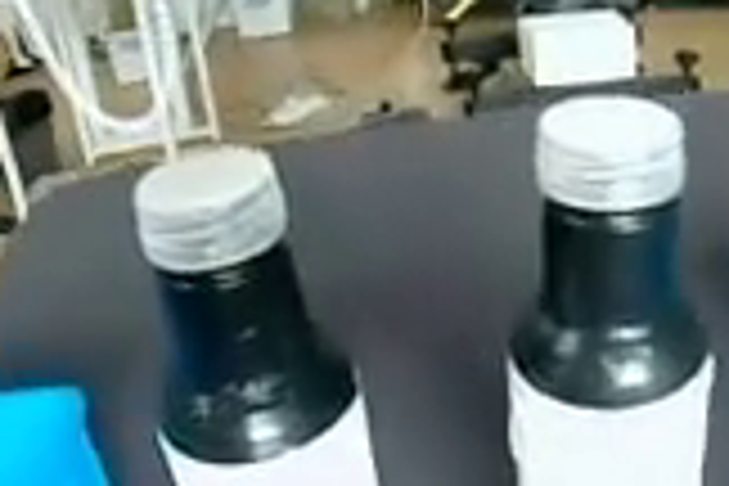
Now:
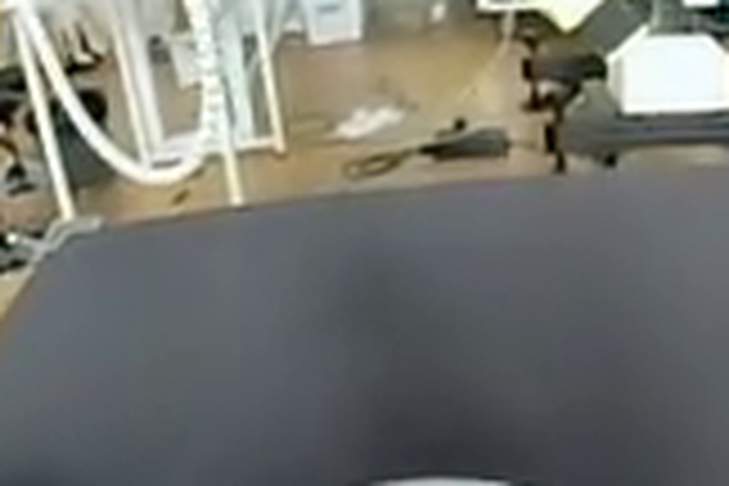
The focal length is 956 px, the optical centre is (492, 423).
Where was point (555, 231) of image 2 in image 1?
[436, 160]
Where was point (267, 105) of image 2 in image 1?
[202, 97]
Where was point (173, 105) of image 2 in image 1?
[114, 98]
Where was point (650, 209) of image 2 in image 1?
[512, 140]
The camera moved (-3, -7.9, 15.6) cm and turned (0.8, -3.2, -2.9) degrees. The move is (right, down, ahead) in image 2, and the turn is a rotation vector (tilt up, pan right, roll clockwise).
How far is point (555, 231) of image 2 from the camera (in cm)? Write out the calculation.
Same point in image 1: (436, 160)
Lens distortion: too large to triangulate
Depth ≈ 56.3 cm
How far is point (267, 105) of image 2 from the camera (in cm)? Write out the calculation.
Same point in image 1: (202, 97)
Lens distortion: too large to triangulate
Depth ≈ 285.7 cm
